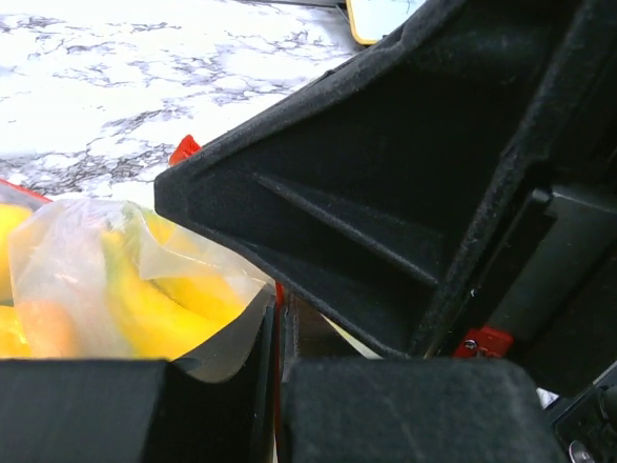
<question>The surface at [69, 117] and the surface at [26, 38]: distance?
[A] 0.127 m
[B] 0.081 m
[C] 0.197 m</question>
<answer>A</answer>
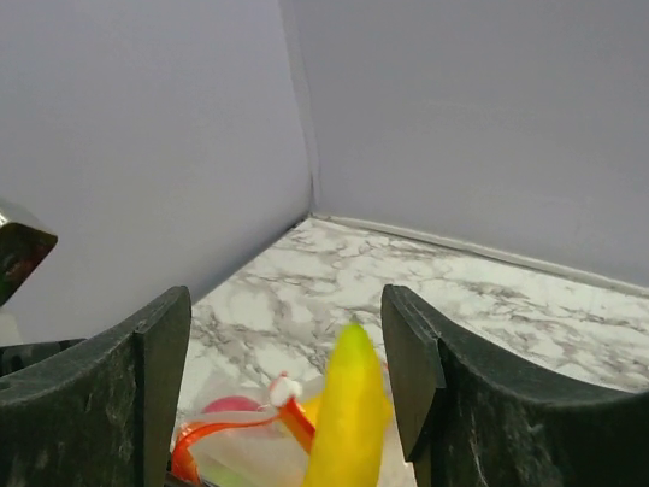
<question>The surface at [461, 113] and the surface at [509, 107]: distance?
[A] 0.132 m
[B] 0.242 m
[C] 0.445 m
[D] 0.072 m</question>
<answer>D</answer>
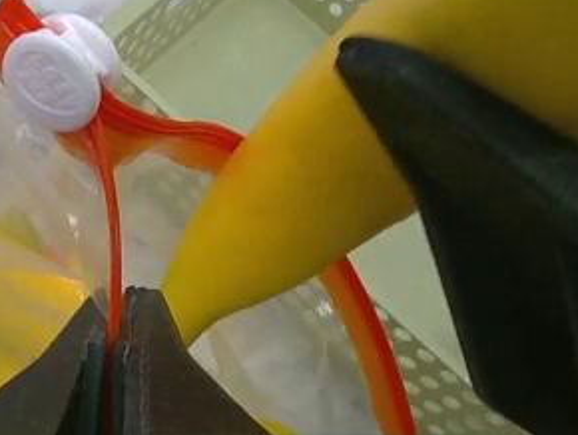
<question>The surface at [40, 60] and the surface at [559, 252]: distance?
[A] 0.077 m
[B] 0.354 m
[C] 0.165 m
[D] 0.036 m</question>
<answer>A</answer>
